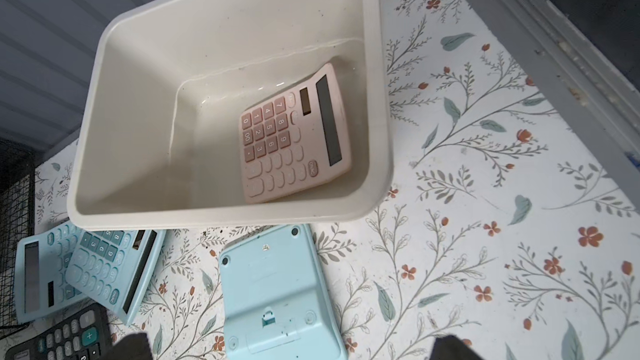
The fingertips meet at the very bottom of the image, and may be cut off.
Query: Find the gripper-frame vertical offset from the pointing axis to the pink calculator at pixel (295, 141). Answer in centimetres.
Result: 2.9 down
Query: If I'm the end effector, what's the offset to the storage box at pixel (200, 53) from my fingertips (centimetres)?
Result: 11.4 to the left, 5.3 up, 32.1 forward
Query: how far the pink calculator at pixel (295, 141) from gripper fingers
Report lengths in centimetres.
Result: 26.6
